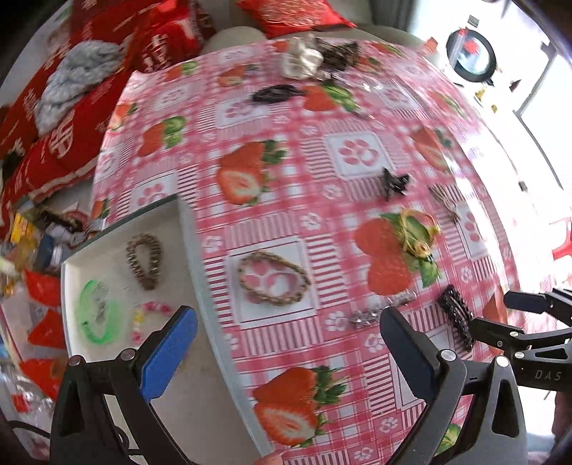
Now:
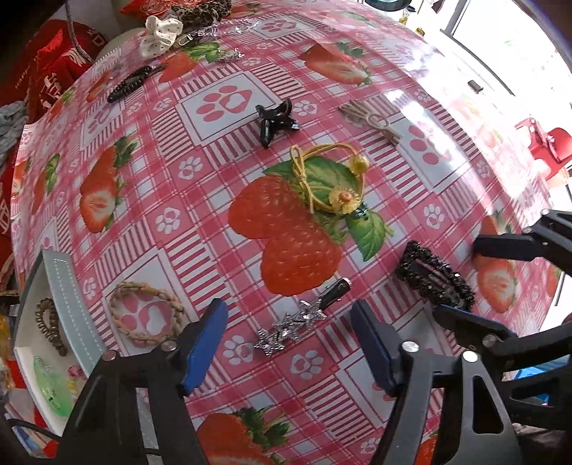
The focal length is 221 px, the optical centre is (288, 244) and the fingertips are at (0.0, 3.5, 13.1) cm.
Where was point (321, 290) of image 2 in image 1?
[397, 297]
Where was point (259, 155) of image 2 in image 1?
[378, 202]
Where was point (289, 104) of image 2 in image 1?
[407, 179]
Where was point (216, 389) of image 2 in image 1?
[308, 347]
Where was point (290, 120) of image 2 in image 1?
[403, 187]
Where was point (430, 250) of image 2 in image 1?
[459, 293]
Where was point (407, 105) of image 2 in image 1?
[470, 196]
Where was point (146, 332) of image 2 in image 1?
[268, 292]
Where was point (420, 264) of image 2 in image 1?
[452, 300]
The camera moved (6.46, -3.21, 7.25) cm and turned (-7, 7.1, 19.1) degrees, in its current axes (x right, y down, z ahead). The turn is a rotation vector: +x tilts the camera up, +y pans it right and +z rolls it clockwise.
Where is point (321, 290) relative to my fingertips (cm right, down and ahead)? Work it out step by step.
In image 1: (397, 297)
Lens distortion: significant, but it mostly cancels in the depth
With the camera's turn undone = (397, 297) rotated by (7, -7.1, -19.1) degrees = (370, 236)
Parallax in y = 236 - 290 = -54 px
Pixels from centre = 236 - 244 = -8 px
Depth = (focal length * move down - pixels from centre * move ahead) / parallax = (221 * (-3.21) - (-8) * 7.25) / (-54) = (-709.41 - (-58)) / (-54) = -651.41 / (-54) = 12.1 cm
Right of the camera = (x - centre x) * depth / focal length = (321 - 288) * 12.1 / 221 = 1.8 cm
Down from the camera = (y - centre y) * depth / focal length = (290 - 244) * 12.1 / 221 = 2.5 cm
From the fingertips = (right, down, depth) - fingertips = (1.8, 2.5, 12.1) - (0.0, 3.5, 13.1) = (1.8, -1.0, -1.0) cm
Is that point where the fingertips would close? maybe
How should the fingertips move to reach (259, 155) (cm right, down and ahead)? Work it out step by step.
In image 1: (378, 202)
Lens distortion: too large to triangulate
Depth: about 14.0 cm
Right of the camera: about -2.0 cm
Down from the camera: about -6.0 cm
From the fingertips = (right, down, depth) - fingertips = (-2.0, -6.0, 14.0) - (0.0, 3.5, 13.1) = (-2.0, -9.5, 0.9) cm
Is that point where the fingertips would close? no
